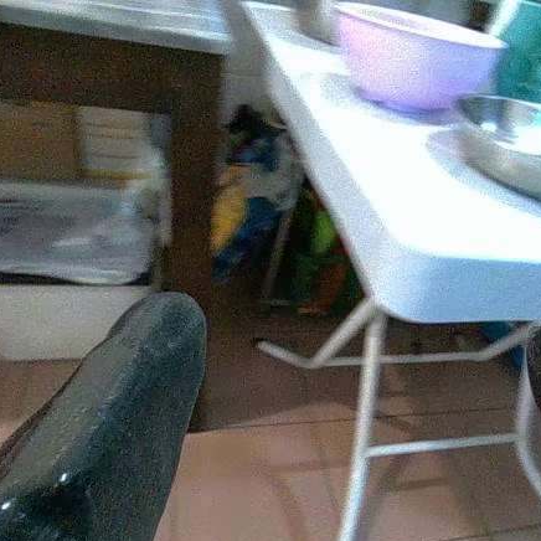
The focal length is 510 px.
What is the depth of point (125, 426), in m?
0.064
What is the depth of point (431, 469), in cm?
101.0
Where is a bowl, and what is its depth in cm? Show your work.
Position in the image: (411, 62)
Endpoints: (339, 45), (490, 82)
Size in pixels = √((490 − 339)² + (82 − 45)²) = 155 px
True size ≈ 13.0 cm
Depth = focal length × true size ÷ size in pixels = 510 × 13.0 ÷ 155 = 42.8 cm
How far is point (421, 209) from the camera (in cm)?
28.3
